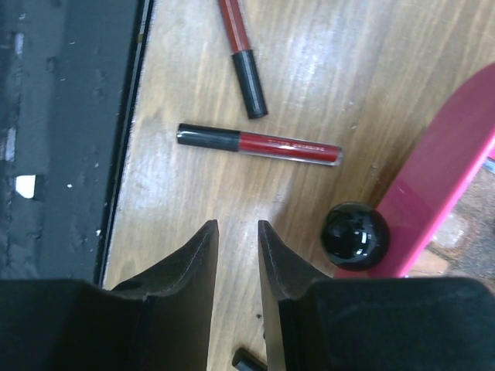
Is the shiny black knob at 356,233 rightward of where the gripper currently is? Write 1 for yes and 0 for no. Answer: 1
